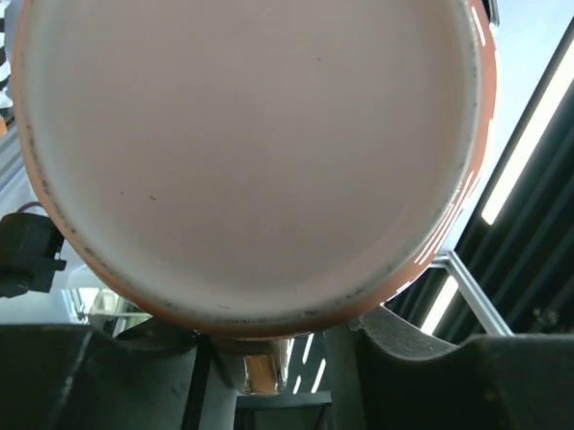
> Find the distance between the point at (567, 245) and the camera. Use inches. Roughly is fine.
Depth: 65 inches.
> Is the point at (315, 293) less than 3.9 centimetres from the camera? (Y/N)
N
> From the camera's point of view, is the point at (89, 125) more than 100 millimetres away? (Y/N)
N
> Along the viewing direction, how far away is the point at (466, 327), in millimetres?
About 2419 millimetres.
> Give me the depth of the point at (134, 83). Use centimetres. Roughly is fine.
About 7 centimetres.
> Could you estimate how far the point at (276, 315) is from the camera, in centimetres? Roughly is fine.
6 centimetres from the camera.
